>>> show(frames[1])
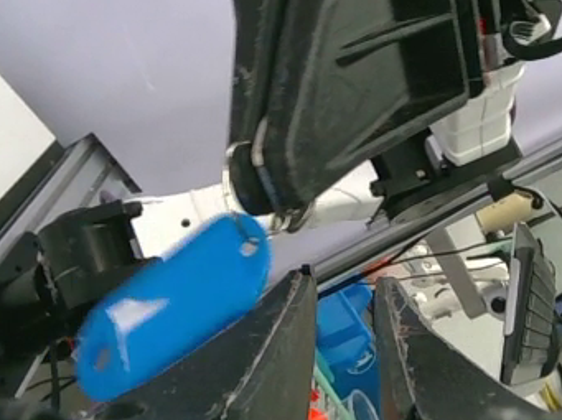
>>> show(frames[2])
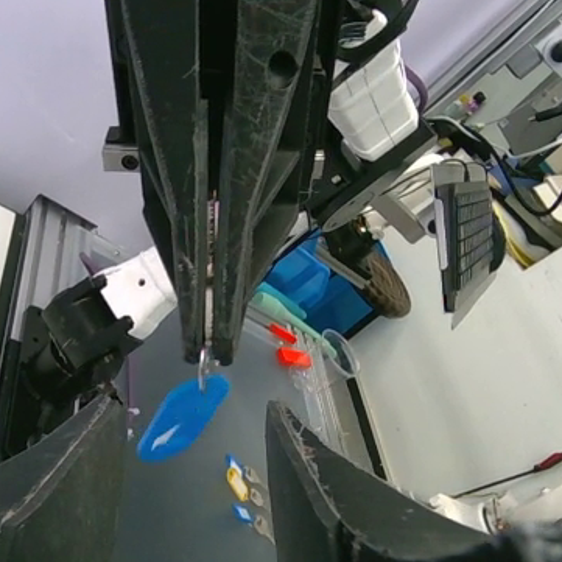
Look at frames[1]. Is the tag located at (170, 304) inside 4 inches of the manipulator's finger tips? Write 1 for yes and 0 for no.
1
